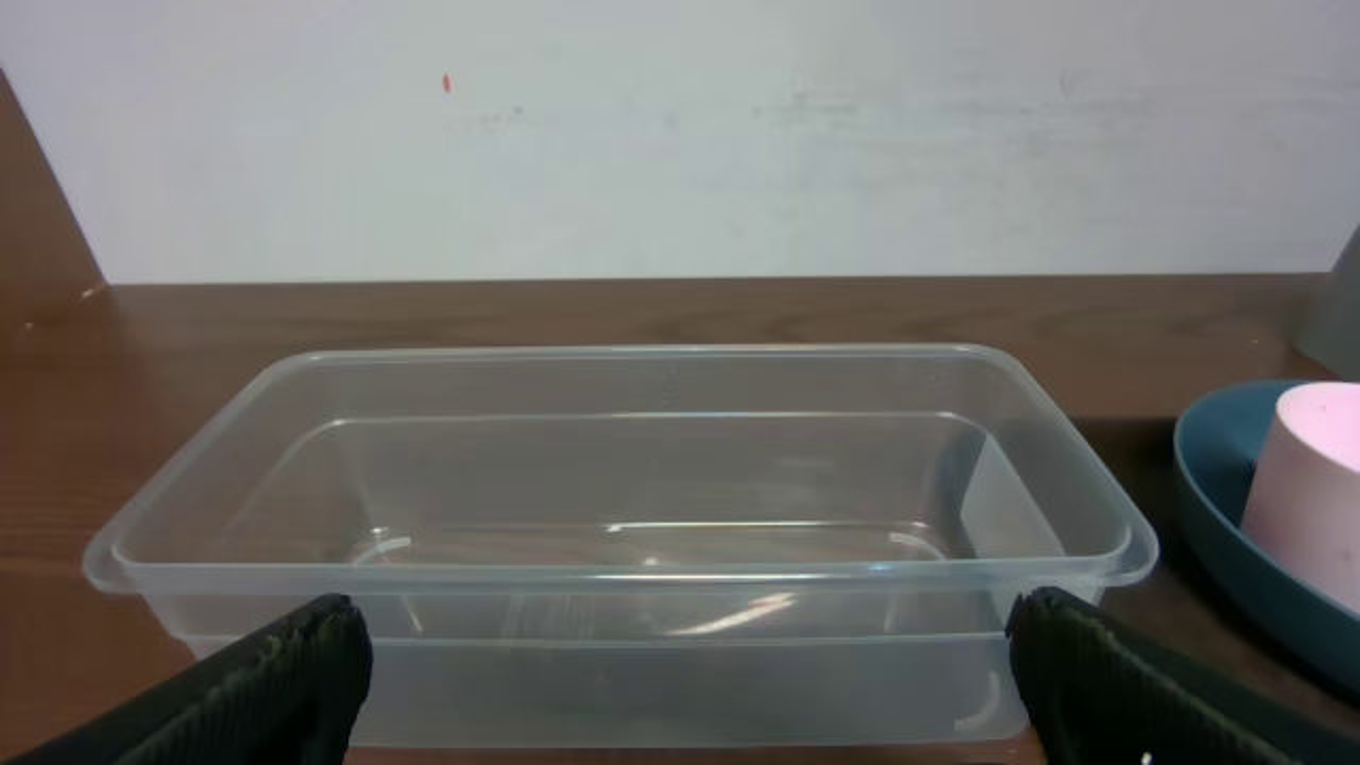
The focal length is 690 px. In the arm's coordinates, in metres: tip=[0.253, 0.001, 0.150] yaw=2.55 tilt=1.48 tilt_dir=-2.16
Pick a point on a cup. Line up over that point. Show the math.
Cup: pixel (1301, 519)
Where the gripper would land: below the image
Offset right in the image ≈ 0.233 m
Offset up in the image ≈ 0.131 m
Image right, in the arm's axes = (cos(yaw), sin(yaw)) = (cos(2.55), sin(2.55)) = (-0.830, 0.558)
Image up, in the arm's axes = (-sin(yaw), cos(yaw)) = (-0.558, -0.830)
Move = offset right · image right + offset up · image up = 0.233 · (-0.830, 0.558) + 0.131 · (-0.558, -0.830) = (-0.266, 0.021) m
Goal = tip + move = (0.253, 0.001) + (-0.266, 0.021) = (-0.013, 0.022) m
Length of the move = √((-0.266)² + 0.021²) = 0.267 m
Already lined up (within 0.02 m)? 0.267 ≥ 0.02, so no
